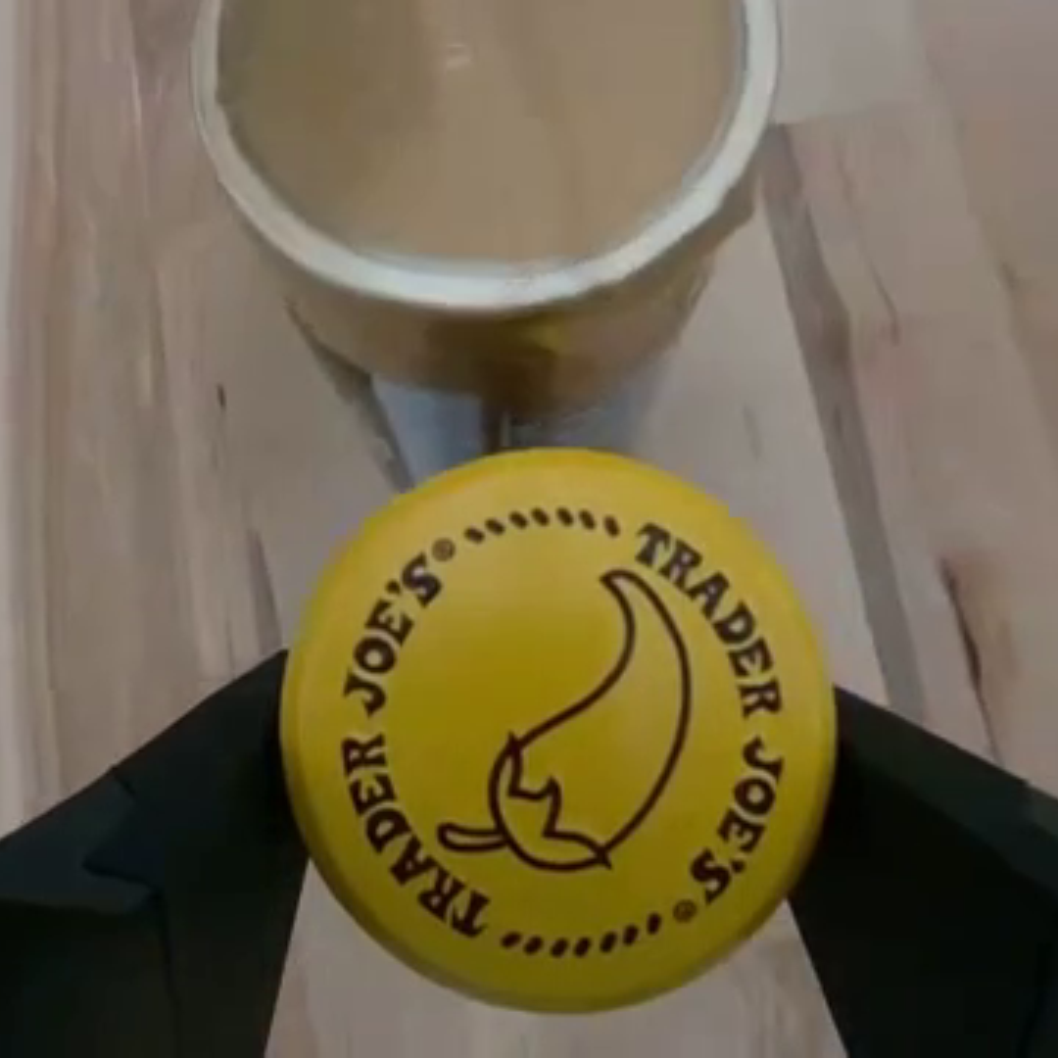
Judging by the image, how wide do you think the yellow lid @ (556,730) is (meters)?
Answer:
0.047 m
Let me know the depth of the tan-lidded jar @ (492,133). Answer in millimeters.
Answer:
94 mm
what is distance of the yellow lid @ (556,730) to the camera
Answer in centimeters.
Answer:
7.9 cm
